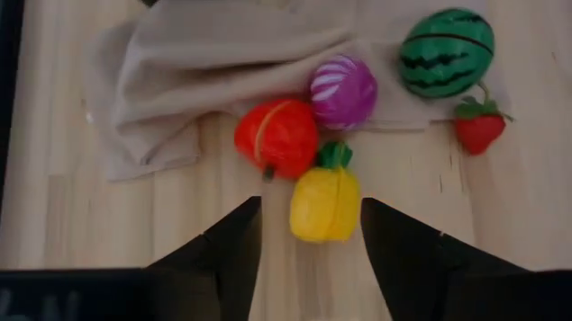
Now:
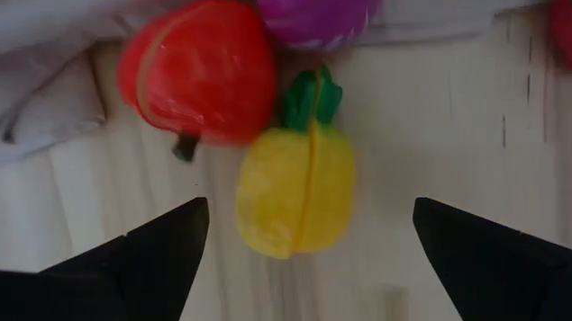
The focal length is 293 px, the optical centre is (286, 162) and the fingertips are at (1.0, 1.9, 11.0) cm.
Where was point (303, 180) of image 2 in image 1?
[335, 194]
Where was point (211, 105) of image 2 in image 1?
[288, 152]
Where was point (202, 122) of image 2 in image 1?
[283, 159]
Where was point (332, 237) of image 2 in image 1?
[348, 228]
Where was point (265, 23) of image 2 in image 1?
[315, 114]
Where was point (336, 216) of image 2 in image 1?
[351, 217]
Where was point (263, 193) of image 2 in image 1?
[312, 200]
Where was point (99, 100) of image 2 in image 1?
[199, 146]
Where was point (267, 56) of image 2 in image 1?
[314, 130]
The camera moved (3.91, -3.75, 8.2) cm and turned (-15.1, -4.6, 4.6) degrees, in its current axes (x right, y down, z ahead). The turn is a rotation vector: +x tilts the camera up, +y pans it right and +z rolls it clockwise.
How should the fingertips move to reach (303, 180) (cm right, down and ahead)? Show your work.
In image 1: (335, 194)
Lens distortion: small
Corrected for the turn = (335, 194) rotated by (15.1, 4.6, -4.6) degrees = (359, 111)
Disparity in y = 111 - 180 = -69 px
Pixels from centre = 111 - 162 = -51 px
Depth = (focal length × move down - pixels from centre × move ahead) / disparity = (293 × (-3.75) - (-51) × 8.2) / (-69) = (-1098.75 - (-418.2)) / (-69) = -680.55 / (-69) = 9.9 cm
Right of the camera = (x - centre x) × depth / focal length = (303 - 286) × 9.9 / 293 = 0.6 cm
Down from the camera = (y - centre y) × depth / focal length = (180 - 162) × 9.9 / 293 = 0.6 cm
From the fingertips = (right, down, depth) - fingertips = (0.6, 0.6, 9.9) - (1.0, 1.9, 11.0) = (-0.4, -1.3, -1.1) cm
If I closed now, would that point be between the fingertips? maybe
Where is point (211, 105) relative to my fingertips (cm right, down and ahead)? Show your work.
In image 1: (288, 152)
Lens distortion: small
Corrected for the turn = (288, 152) rotated by (15.1, 4.6, -4.6) degrees = (308, 71)
Disparity in x = 308 - 211 = 97 px
Pixels from centre = 308 - 286 = 22 px
Depth = (focal length × move right - pixels from centre × move ahead) / disparity = (293 × 3.91 - 22 × 8.2) / 97 = (1145.63 - 180.4) / 97 = 965.23 / 97 = 10.0 cm
Right of the camera = (x - centre x) × depth / focal length = (211 - 286) × 10.0 / 293 = -2.6 cm
Down from the camera = (y - centre y) × depth / focal length = (105 - 162) × 10.0 / 293 = -1.9 cm
From the fingertips = (right, down, depth) - fingertips = (-2.6, -1.9, 10.0) - (1.0, 1.9, 11.0) = (-3.6, -3.8, -1.0) cm
If I closed now, would that point be between the fingertips? no
